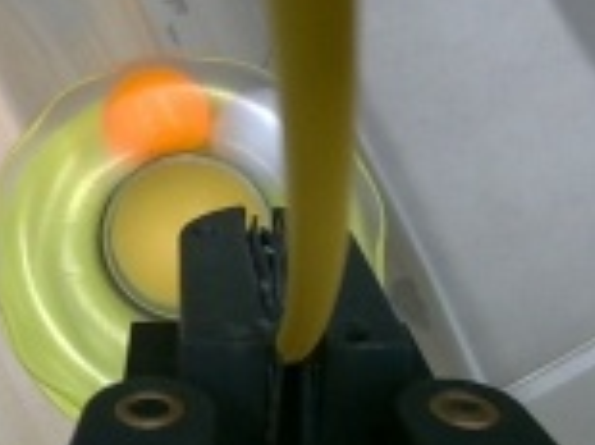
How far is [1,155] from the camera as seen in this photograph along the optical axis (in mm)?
419

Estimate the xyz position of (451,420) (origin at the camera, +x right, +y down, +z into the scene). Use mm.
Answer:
(13, 17, 75)

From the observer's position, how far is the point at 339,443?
8.3 cm

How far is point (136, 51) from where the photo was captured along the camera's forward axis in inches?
17.22

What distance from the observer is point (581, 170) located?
48.6 centimetres

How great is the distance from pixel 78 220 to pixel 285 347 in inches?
3.64

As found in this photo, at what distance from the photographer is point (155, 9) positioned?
17.28 inches

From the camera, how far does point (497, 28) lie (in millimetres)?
479

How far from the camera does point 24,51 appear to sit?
1.395 feet

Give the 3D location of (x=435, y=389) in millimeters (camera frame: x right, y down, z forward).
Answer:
(12, 15, 79)

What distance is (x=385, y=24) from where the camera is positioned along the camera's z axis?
0.465 meters

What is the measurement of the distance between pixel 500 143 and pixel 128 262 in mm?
343

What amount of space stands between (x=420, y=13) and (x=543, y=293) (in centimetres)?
16.7

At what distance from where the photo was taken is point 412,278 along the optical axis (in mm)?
462

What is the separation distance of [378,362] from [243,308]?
0.016 m

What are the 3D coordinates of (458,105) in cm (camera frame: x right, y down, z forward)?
(8.6, -6.4, 47.2)
